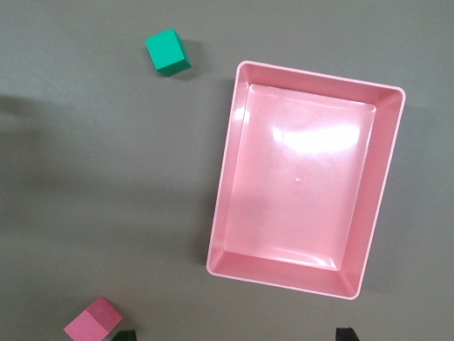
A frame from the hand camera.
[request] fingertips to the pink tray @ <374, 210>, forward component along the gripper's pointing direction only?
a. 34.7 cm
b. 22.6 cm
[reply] a
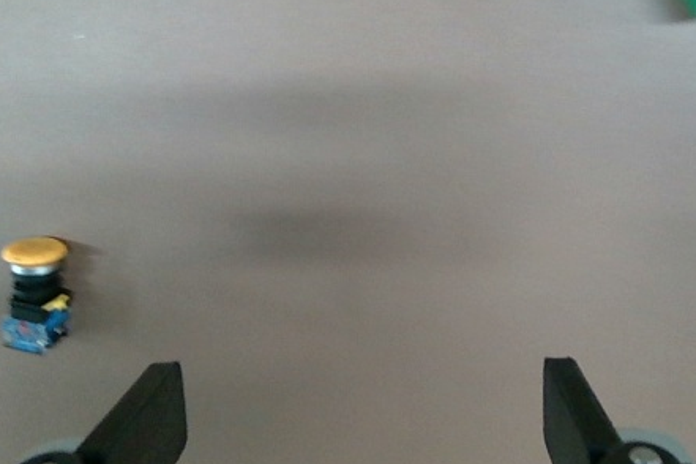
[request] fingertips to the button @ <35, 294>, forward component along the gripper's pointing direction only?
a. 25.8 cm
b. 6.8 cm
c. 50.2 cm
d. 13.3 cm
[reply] a
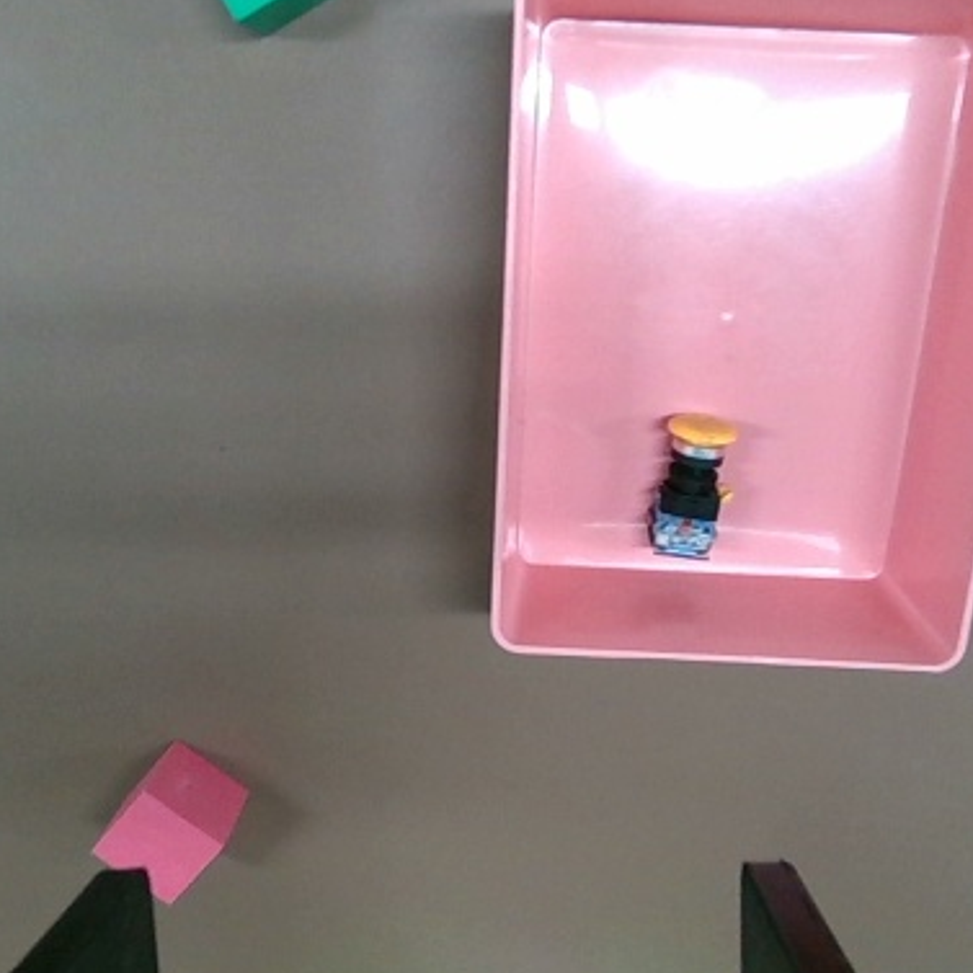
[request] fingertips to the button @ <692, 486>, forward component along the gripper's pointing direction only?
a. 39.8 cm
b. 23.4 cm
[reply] a
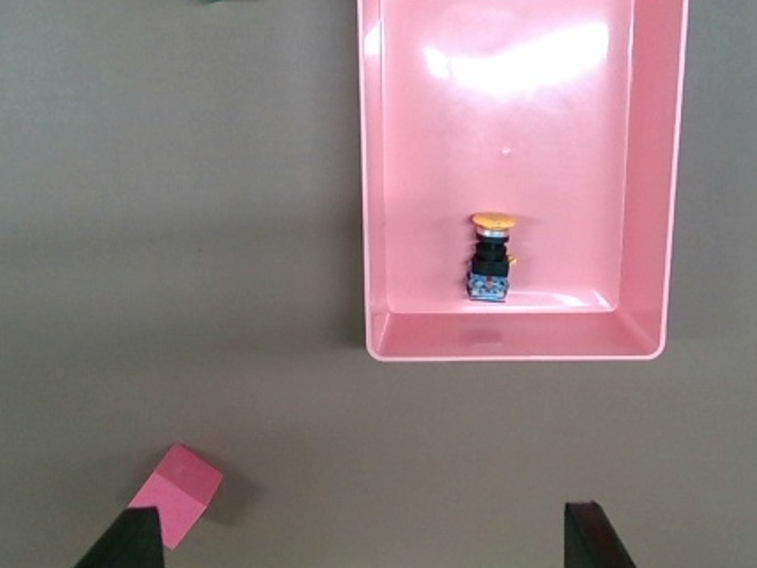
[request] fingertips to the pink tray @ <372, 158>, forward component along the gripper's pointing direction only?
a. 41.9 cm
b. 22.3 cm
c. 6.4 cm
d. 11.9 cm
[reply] a
